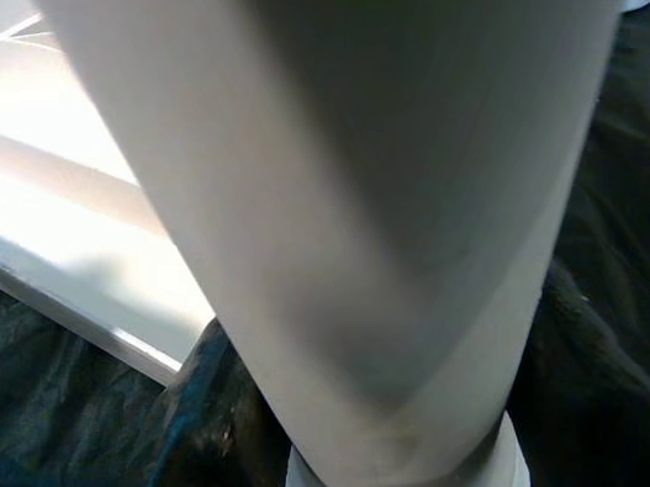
Input: Let me know the depth of the surface at <228, 365>. Measure in millimeters.
Output: 65
Input: Let me know the depth of the surface at <413, 40>. Measure in millimeters.
Output: 38
Input: Let me know the depth of the surface at <373, 189>. Measure in millimeters.
Output: 46
